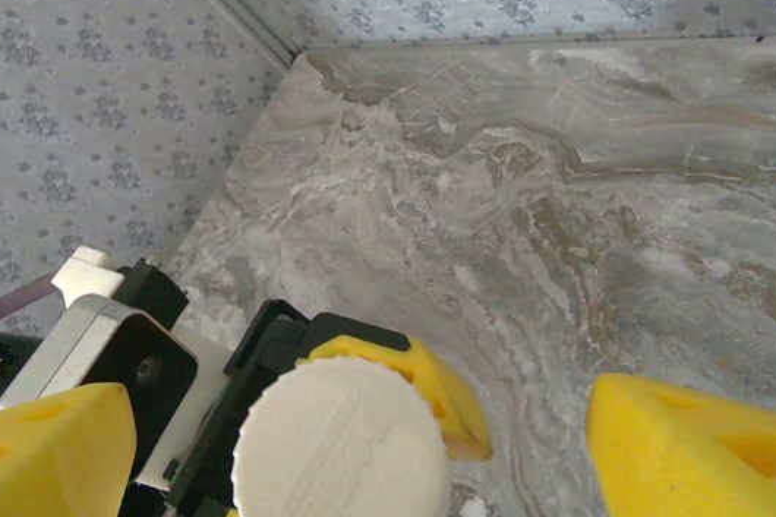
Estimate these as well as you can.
How much space is there between your fingertips and the white cap at <340, 451>?

Estimated at 1.5 centimeters.

